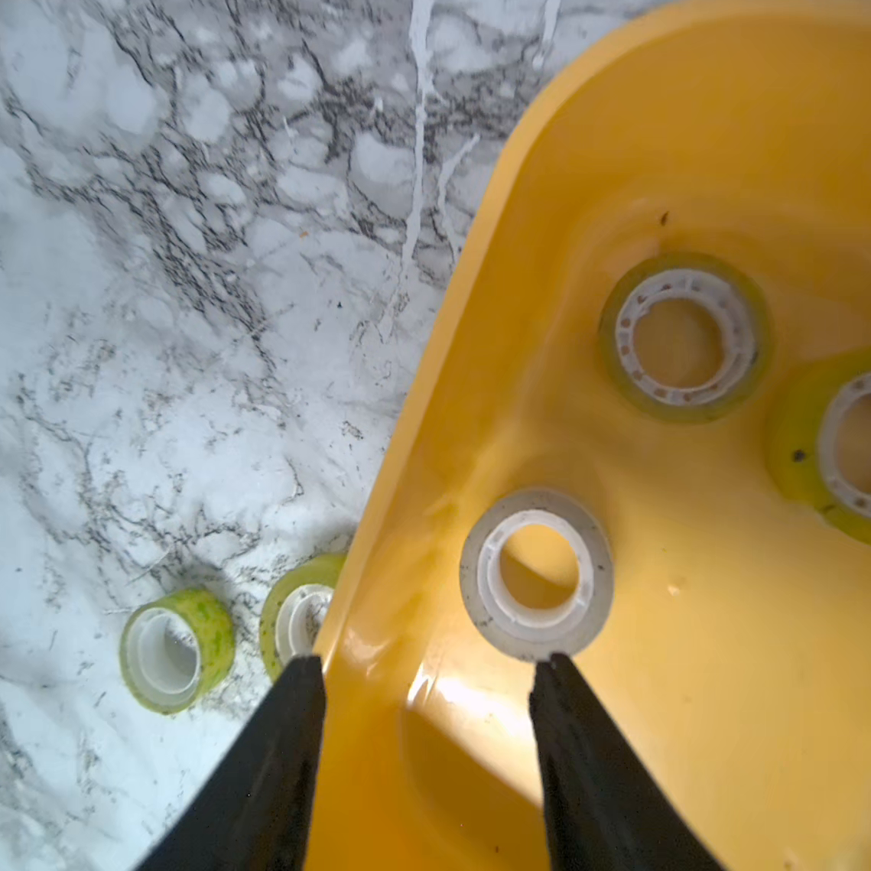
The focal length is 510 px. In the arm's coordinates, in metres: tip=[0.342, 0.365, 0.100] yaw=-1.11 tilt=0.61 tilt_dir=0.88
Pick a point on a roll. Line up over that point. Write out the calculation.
Roll: at (525, 633)
Going straight down, the gripper lands at: (491, 598)
Gap right in the picture ≈ 0.010 m
Gap up in the picture ≈ -0.008 m
Picture right, in the arm's axes = (cos(yaw), sin(yaw)) = (cos(-1.11), sin(-1.11)) = (0.445, -0.896)
Picture up, in the arm's axes = (-sin(yaw), cos(yaw)) = (0.896, 0.445)
Move = gap right * picture right + gap up * picture up = 0.010 * (0.445, -0.896) + (-0.008) * (0.896, 0.445) = (-0.003, -0.013) m
Goal = tip + move = (0.342, 0.365) + (-0.003, -0.013) = (0.339, 0.352) m
Distance to move = sqrt((-0.003)^2 + (-0.013)^2) = 0.013 m
Lined up already (within 0.02 m)? 0.013 < 0.02, so yes
